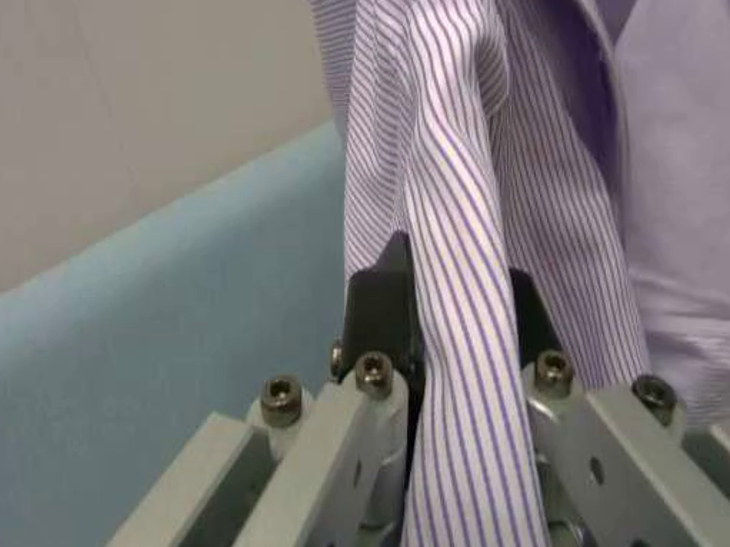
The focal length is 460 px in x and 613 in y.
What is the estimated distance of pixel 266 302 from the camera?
1.929ft

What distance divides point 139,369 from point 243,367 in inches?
4.58

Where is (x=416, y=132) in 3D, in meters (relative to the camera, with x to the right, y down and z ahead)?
(0.014, -0.029, 0.125)

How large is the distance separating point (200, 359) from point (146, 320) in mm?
66

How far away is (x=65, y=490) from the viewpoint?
452 millimetres

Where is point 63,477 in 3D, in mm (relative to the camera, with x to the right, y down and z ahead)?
(-286, 145, 451)

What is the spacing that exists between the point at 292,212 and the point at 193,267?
0.449 feet

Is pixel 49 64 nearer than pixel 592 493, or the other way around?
pixel 592 493

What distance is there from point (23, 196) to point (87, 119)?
0.097 m

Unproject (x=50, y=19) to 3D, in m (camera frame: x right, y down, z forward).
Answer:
(-0.360, -0.219, 0.542)

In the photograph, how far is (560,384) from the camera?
9.3cm

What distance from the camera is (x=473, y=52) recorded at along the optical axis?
0.418 feet

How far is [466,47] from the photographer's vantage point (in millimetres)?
127

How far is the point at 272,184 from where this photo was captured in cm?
61.4

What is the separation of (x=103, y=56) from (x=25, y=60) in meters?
0.080

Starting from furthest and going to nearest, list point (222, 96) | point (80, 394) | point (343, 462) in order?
point (222, 96) → point (80, 394) → point (343, 462)

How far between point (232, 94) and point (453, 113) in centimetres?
63.3

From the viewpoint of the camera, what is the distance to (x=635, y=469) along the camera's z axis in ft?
0.223

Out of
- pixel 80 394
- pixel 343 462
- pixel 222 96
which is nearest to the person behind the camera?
pixel 343 462

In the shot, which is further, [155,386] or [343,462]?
[155,386]

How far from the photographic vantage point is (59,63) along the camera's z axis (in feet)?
1.809

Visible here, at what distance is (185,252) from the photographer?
1.763 ft

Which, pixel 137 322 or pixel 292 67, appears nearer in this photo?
pixel 137 322
